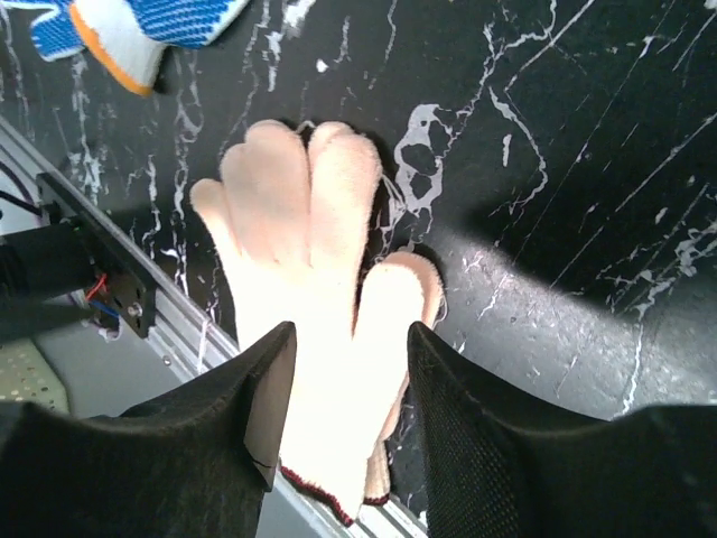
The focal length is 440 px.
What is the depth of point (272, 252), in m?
0.230
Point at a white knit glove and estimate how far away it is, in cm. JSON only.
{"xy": [287, 215], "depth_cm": 21.4}
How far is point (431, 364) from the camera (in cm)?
10.4
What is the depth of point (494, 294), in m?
0.174
